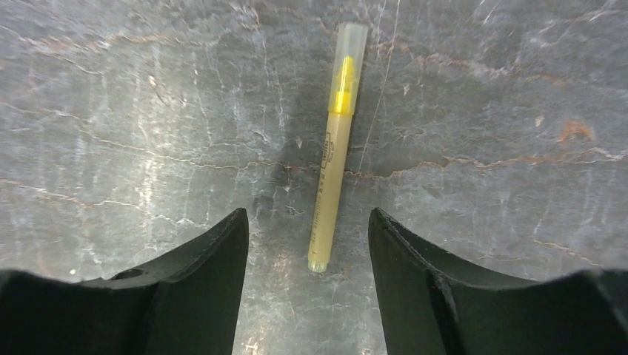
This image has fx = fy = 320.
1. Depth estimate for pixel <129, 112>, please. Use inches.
Around 5.8 in
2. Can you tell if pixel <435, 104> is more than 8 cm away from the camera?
Yes
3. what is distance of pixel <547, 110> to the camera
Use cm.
Around 16.1 cm
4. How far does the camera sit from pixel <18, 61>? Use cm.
Around 13.9 cm
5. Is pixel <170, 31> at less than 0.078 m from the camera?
No
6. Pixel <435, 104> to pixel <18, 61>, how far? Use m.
Around 0.190 m
